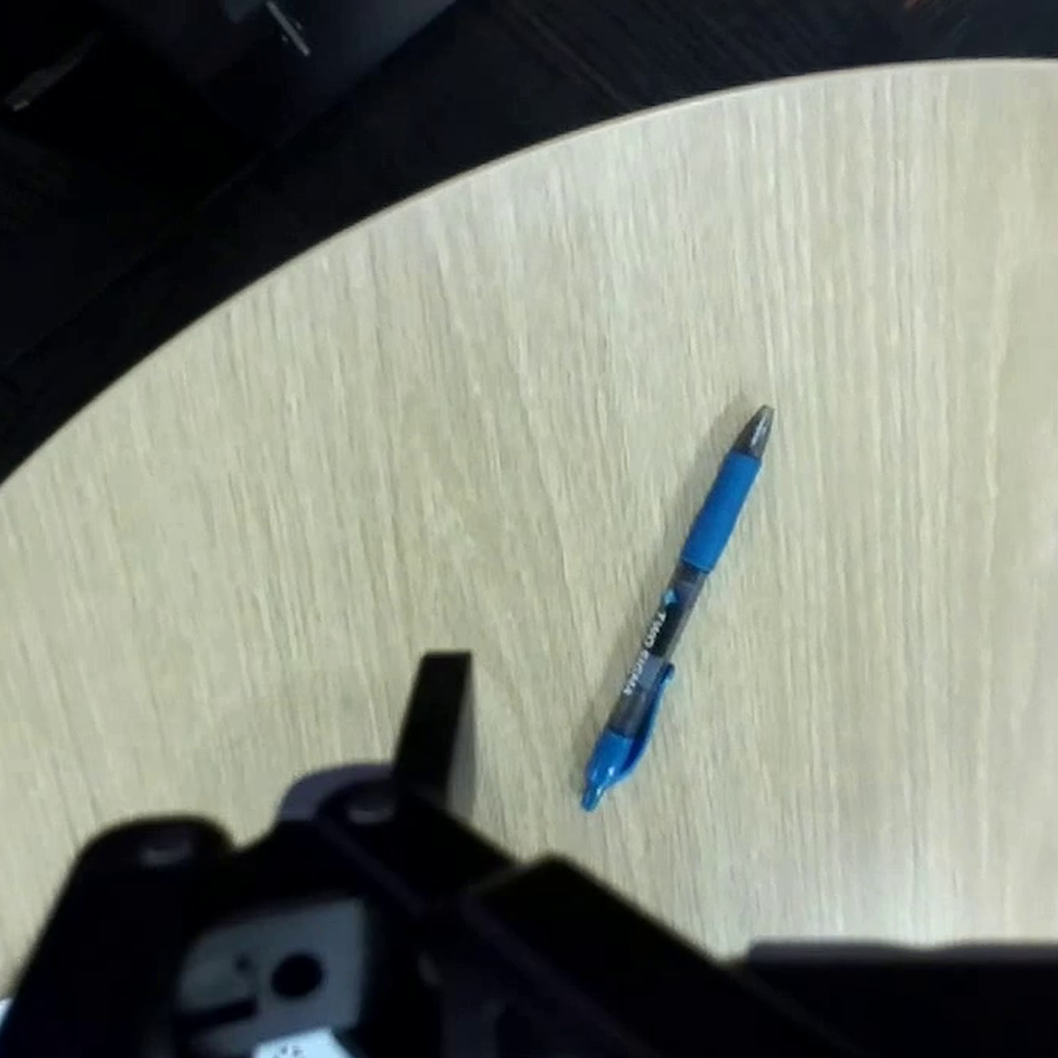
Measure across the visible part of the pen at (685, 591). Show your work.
True span ~ 13.8 cm
Opposite edges: (592, 810), (765, 406)
Span in pixels = sqrt((765 - 592)**2 + (810 - 406)**2) = 439 px
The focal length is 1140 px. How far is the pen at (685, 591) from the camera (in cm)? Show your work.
Distance from the camera = focal length * true span / span in pixels = 1140 * 13.8 / 439 = 35.8 cm
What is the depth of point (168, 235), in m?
0.993
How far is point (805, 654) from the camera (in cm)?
37.4
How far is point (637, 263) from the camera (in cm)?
34.1
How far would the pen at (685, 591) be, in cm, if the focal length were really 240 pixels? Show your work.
Distance from the camera = focal length * true span / span in pixels = 240 * 13.8 / 439 = 7.5 cm
